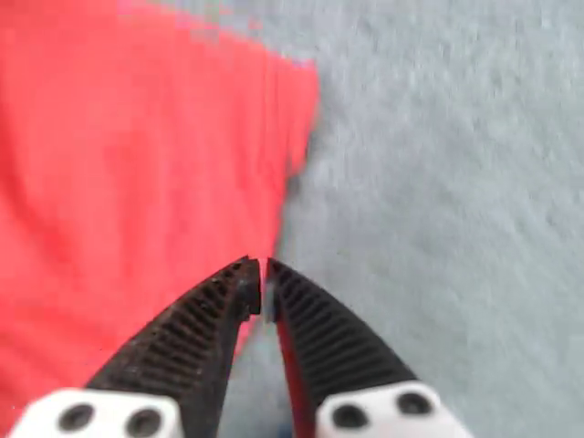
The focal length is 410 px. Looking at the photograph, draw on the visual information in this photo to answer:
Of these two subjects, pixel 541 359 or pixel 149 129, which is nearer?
pixel 149 129

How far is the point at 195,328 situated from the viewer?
0.10m

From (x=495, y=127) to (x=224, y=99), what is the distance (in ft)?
0.59

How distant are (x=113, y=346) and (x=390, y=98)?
0.680ft

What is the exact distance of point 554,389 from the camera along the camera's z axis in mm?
292

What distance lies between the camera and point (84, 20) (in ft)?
0.67

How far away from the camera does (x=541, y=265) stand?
0.944 feet

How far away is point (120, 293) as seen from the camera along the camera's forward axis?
0.676ft

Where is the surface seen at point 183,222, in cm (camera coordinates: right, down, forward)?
(-5.3, 0.5, 21.5)

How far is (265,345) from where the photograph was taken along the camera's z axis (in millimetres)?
228

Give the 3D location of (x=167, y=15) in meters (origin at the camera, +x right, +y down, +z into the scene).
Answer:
(-0.061, -0.102, 0.215)

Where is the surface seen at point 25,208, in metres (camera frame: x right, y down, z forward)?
(-0.122, -0.002, 0.194)

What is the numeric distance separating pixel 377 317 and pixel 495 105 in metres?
0.16

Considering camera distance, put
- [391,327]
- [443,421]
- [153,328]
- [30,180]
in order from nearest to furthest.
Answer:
[443,421]
[153,328]
[30,180]
[391,327]

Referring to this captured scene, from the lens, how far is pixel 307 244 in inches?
9.31

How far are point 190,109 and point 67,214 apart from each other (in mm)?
79

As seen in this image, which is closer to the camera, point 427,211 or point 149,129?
point 149,129

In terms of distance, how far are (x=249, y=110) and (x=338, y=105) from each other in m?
0.06

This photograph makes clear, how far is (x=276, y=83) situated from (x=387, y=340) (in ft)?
0.54

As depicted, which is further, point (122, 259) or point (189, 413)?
point (122, 259)

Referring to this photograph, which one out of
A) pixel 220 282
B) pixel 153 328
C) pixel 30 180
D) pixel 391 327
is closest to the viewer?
pixel 153 328

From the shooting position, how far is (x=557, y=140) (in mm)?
292

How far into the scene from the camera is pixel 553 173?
11.46 inches
